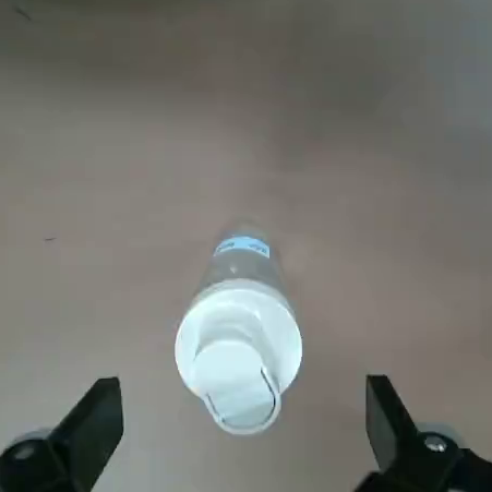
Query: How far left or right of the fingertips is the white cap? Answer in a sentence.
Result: Laterally, the white cap lies away from the gripper tips by 0.4 cm to the left.
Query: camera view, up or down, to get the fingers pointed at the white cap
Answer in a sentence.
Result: For pointing at the white cap, the required shift in the wrist image is up.
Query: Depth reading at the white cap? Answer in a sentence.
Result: The range from the camera to the white cap is 16.7 cm.
